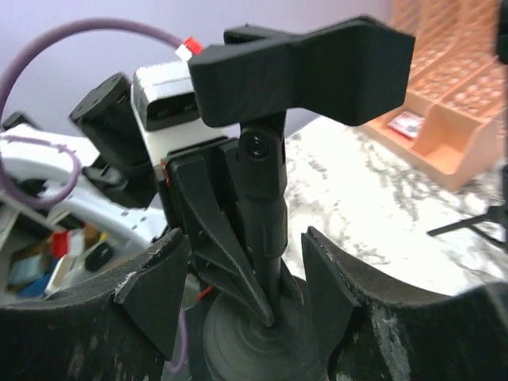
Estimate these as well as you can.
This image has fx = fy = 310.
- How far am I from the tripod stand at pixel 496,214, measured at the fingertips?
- approximately 30cm
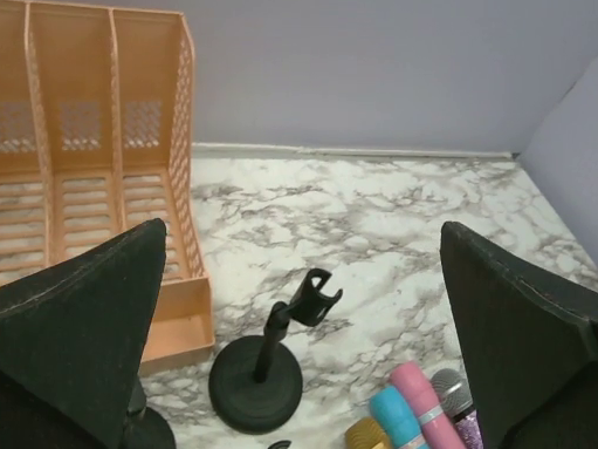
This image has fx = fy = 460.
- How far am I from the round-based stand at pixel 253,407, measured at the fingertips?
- approximately 44cm
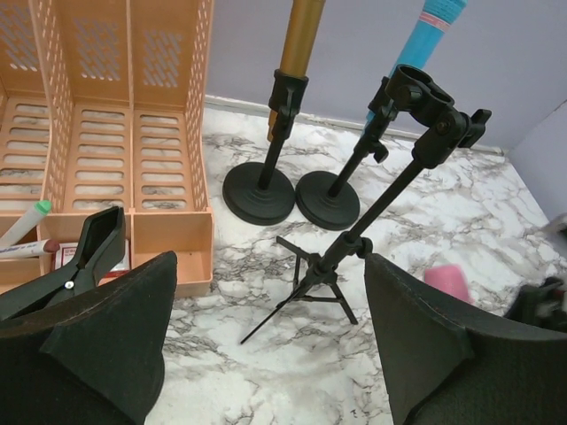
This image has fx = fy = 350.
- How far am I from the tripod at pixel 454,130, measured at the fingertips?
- approximately 15cm
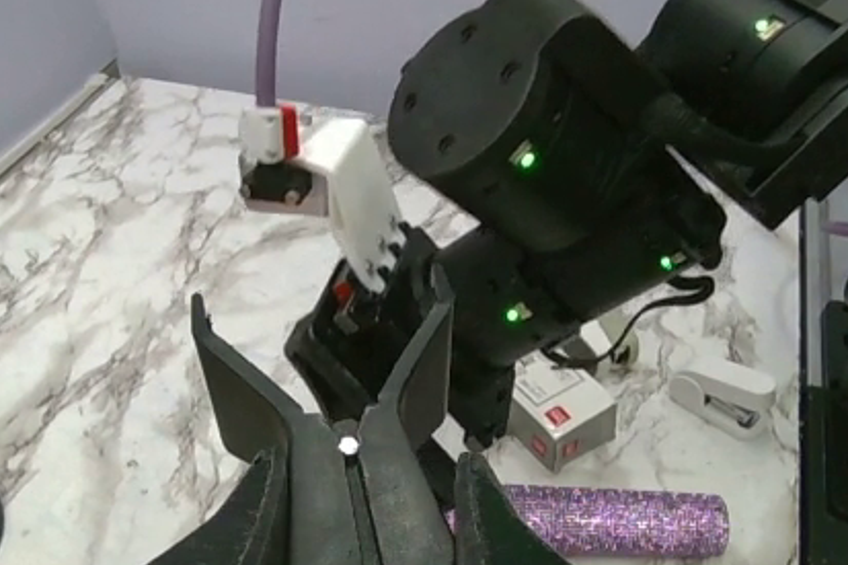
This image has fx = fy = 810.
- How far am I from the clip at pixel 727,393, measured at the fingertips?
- approximately 43cm
